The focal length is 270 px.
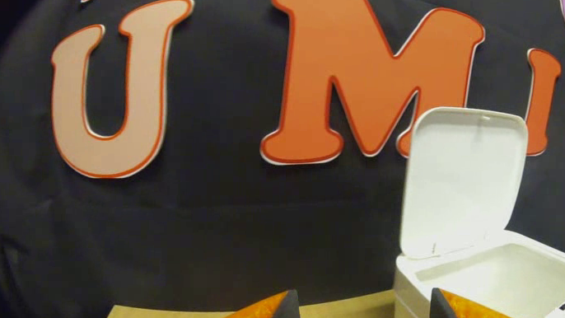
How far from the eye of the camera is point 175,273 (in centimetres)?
44.9

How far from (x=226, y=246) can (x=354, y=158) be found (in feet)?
0.91

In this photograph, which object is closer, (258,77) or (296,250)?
(258,77)

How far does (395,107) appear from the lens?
35.6 cm

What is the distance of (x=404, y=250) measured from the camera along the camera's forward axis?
0.816ft

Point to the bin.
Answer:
(503,273)

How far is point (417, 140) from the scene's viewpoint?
0.22 meters

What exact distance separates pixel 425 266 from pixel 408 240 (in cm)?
4.4

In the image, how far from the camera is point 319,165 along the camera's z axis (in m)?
0.39

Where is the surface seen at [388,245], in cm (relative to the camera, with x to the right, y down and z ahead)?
(19.9, 19.1, 45.5)

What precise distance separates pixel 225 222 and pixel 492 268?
16.83 inches

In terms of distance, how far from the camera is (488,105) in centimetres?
35.4

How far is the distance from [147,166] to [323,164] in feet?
0.91

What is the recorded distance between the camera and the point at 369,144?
0.38 metres

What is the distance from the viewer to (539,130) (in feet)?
1.21

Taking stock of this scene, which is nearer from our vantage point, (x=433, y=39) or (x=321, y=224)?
(x=433, y=39)

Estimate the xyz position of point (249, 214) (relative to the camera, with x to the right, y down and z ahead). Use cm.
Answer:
(-5.5, 9.8, 41.4)
